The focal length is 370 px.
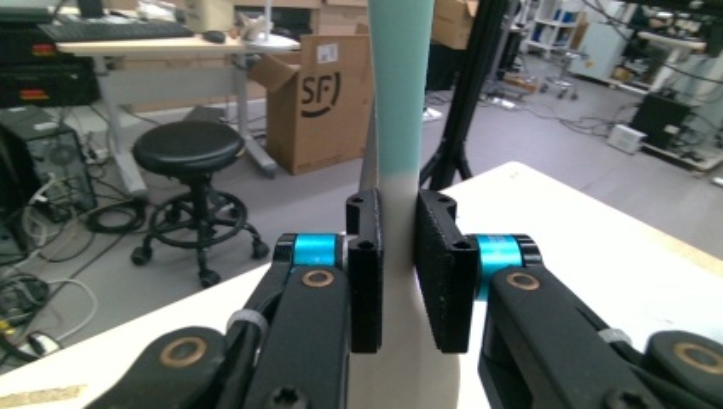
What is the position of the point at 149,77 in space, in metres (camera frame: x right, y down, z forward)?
(-0.940, -0.562, 1.624)

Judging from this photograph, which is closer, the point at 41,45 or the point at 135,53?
the point at 135,53

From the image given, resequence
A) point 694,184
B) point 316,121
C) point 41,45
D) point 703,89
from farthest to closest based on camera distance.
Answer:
point 703,89, point 694,184, point 41,45, point 316,121

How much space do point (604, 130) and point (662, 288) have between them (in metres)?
3.094

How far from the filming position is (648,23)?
13.834 feet

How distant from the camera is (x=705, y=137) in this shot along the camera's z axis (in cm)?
264.3

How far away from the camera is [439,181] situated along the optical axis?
5.424ft

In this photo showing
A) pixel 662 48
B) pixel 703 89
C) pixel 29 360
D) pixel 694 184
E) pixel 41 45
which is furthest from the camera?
pixel 662 48

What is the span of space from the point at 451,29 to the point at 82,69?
2.624 metres

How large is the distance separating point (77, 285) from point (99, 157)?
0.762 metres

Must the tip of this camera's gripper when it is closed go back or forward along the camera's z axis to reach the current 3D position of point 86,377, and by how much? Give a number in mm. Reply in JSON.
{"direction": "forward", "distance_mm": 212}

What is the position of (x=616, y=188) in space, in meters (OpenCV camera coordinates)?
(1.519, -0.097, 2.193)

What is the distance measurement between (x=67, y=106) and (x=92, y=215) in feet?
4.002

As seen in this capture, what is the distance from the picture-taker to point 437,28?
3.150m

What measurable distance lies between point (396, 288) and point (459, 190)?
63.0cm

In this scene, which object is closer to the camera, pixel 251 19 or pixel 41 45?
pixel 251 19

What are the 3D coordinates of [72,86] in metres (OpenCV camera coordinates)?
(-1.691, -0.693, 2.144)

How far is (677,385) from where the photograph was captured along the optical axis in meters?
0.050

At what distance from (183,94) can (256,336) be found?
1949 mm

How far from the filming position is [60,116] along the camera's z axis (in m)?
1.354

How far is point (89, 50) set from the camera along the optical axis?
3.709 ft

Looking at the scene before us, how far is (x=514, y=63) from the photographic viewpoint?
3935 mm

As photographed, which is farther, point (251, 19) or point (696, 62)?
point (696, 62)

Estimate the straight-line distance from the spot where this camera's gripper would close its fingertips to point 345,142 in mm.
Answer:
1891

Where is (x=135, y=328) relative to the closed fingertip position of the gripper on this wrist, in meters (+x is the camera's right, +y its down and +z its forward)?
(-0.239, 0.118, 0.259)

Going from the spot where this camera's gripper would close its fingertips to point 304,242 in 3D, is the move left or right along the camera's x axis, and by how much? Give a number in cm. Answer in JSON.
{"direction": "left", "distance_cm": 2.2}

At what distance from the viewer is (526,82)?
3700mm
